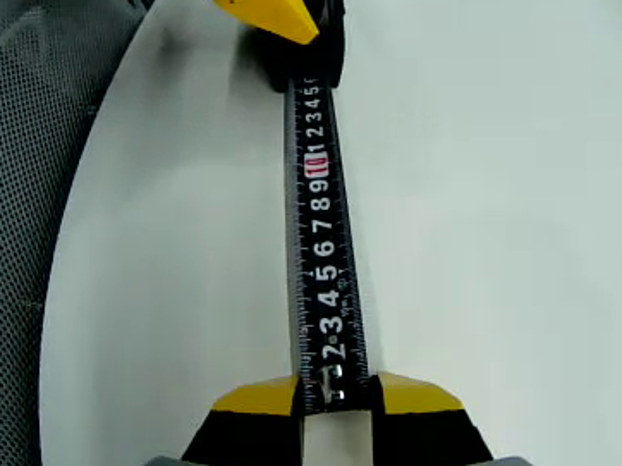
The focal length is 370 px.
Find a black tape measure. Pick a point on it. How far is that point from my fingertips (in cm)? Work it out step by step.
Where the fingertips would meet: at (337, 371), depth ≈ 12.5 cm
Black tape measure: at (334, 368), depth ≈ 11.5 cm
Forward = object depth - fingertip depth = 11.5 - 12.5 = -1.0 cm
Right of the fingertips ≈ -0.1 cm
Down from the fingertips ≈ -0.6 cm
Distance = √(forward² + right² + down²) = √((-1.0)² + (-0.1)² + (-0.6)²) = 1.2 cm
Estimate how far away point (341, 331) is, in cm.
12.3
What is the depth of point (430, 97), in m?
0.192
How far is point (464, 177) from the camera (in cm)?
16.6
